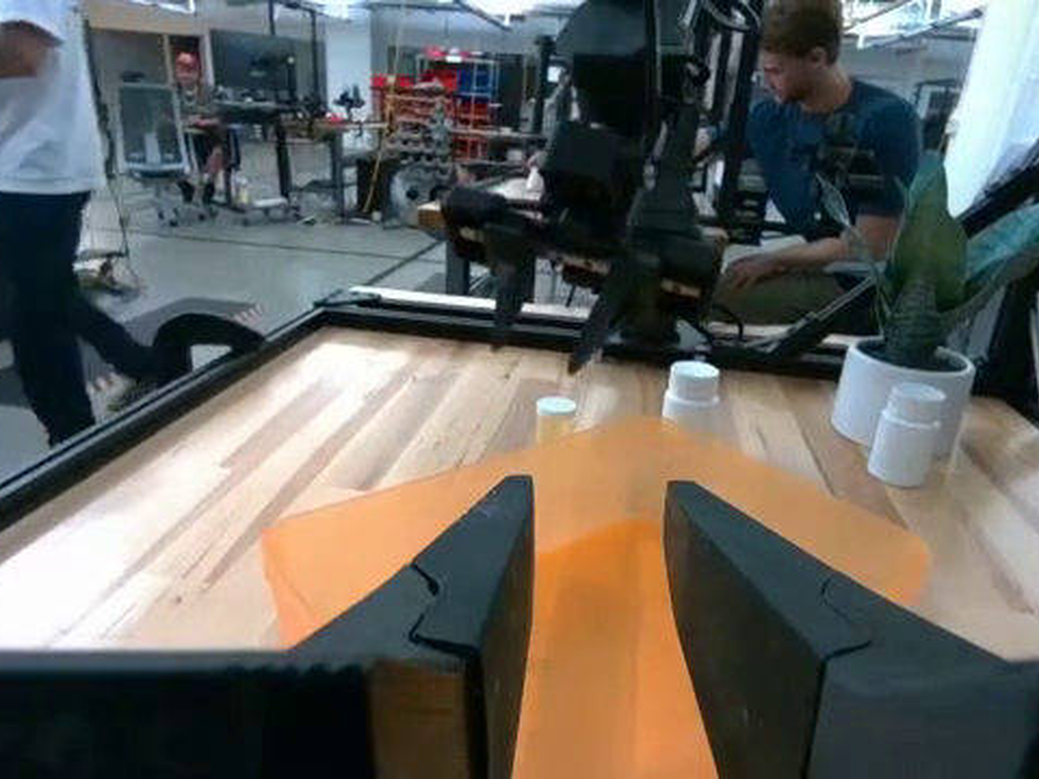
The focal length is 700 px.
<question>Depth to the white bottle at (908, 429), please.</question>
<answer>The camera is 51.6 centimeters from the white bottle at (908, 429).</answer>
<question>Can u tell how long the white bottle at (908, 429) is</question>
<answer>Probably 7.7 centimeters.</answer>
